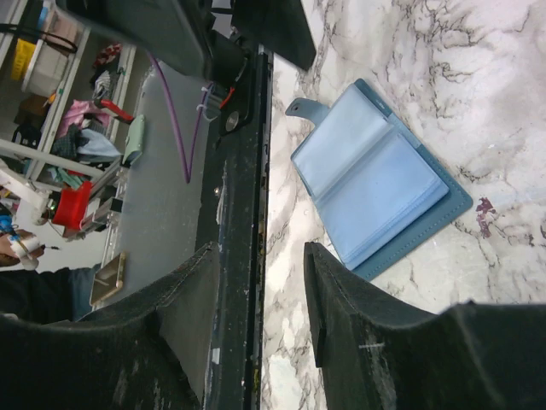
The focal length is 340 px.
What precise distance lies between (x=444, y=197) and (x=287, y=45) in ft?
0.47

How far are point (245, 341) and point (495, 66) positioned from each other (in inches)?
12.52

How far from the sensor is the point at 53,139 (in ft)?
6.11

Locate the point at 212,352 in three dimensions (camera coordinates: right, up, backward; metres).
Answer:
(-0.072, -0.165, -0.379)

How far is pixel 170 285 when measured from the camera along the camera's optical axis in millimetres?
96

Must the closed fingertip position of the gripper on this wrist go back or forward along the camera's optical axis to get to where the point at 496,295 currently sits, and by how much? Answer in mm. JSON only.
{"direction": "forward", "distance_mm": 39}

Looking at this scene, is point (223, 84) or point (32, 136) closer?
point (223, 84)

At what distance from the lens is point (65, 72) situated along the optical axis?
2.01 meters

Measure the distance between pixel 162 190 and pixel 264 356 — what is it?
0.41m

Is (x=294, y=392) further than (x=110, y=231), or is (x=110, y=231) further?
(x=110, y=231)

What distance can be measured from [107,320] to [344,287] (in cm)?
5.8

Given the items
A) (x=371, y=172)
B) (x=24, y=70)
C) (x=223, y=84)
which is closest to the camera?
(x=371, y=172)

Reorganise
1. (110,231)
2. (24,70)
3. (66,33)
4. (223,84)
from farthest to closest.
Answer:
(66,33), (24,70), (110,231), (223,84)

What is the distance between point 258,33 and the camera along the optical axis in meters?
0.23

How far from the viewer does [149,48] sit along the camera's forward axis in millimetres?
158

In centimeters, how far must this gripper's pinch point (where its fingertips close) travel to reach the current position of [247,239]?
23.9

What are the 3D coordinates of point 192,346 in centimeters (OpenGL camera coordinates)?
(-2.6, -4.3, -10.4)

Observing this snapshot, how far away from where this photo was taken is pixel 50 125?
1882 mm

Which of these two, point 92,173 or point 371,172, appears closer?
point 371,172

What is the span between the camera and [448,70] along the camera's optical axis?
0.25 metres

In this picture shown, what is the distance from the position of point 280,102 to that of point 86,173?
1.86 m

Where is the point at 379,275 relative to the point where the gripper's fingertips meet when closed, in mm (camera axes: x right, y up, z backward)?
(83, -31, -99)

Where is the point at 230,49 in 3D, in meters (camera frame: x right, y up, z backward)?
(-0.062, 0.218, -0.458)

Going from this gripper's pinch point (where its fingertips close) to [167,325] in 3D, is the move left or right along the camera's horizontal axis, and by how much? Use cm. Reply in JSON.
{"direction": "left", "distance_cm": 2.1}

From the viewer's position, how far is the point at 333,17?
370 millimetres

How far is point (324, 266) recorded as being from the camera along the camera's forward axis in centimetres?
11.2

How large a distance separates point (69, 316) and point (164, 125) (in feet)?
2.27
